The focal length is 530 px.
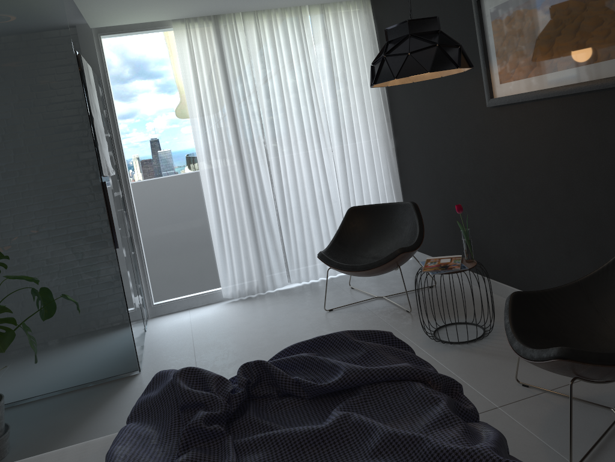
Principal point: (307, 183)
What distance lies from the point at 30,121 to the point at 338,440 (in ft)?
9.08

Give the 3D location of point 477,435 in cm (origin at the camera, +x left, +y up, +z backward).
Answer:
(-45, -66, -139)

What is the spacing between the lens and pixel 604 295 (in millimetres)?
2413

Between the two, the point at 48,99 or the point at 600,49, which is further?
the point at 48,99

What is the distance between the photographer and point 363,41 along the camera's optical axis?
16.2 ft

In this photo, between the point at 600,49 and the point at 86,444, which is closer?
the point at 86,444

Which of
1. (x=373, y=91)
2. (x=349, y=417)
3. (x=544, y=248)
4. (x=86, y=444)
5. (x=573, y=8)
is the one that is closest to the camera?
(x=349, y=417)

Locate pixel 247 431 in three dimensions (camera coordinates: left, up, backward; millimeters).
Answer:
(179, -733, -1569)

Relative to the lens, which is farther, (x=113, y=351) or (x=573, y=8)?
(x=113, y=351)

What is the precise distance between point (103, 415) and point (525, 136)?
9.62 ft

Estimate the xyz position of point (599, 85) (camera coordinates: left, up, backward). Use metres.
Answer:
(-1.40, 0.47, -2.55)

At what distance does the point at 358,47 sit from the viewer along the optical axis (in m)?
4.96

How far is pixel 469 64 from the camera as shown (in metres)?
2.98

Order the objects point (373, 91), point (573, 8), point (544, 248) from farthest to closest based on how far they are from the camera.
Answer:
point (373, 91)
point (544, 248)
point (573, 8)

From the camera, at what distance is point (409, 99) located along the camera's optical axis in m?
4.60

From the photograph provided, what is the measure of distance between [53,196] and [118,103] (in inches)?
57.7

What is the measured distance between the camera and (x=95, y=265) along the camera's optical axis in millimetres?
3378

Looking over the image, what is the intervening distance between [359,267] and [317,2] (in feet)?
7.80

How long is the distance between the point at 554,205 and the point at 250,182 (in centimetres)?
259

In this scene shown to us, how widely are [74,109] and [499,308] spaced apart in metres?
3.04

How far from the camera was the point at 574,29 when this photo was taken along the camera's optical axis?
2.68 meters

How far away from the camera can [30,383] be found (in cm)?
331

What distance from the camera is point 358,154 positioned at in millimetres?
5001
